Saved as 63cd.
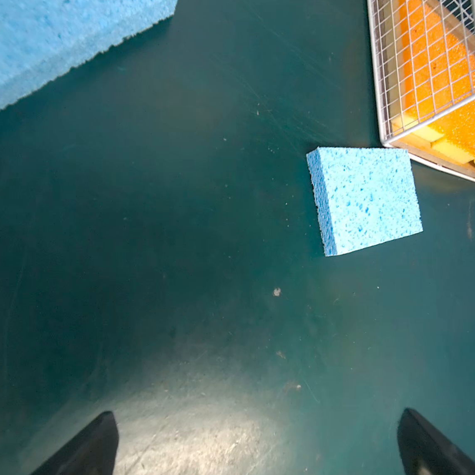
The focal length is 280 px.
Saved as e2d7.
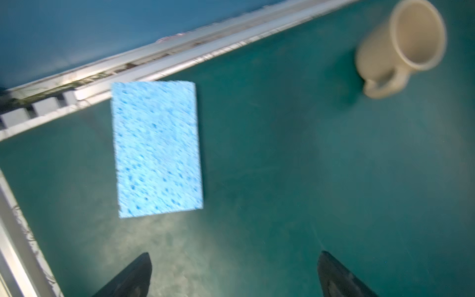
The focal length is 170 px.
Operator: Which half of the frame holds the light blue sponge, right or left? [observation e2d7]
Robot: Left.
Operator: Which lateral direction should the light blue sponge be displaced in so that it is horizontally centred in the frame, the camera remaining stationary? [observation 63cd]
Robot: Left.
